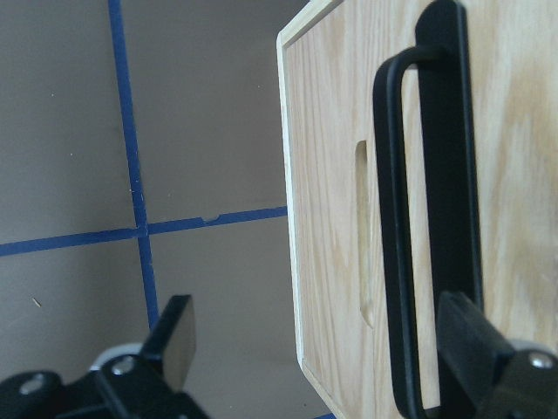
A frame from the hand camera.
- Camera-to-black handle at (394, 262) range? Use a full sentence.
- The estimated depth of the black handle at (394, 262) from the camera is 172 millimeters.
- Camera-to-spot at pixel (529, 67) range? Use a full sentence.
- The estimated depth of the spot at pixel (529, 67) from the camera is 143 millimeters.
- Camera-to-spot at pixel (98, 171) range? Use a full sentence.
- The estimated depth of the spot at pixel (98, 171) from the camera is 347 millimeters.
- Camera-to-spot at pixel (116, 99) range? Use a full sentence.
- The estimated depth of the spot at pixel (116, 99) from the camera is 345 millimeters.
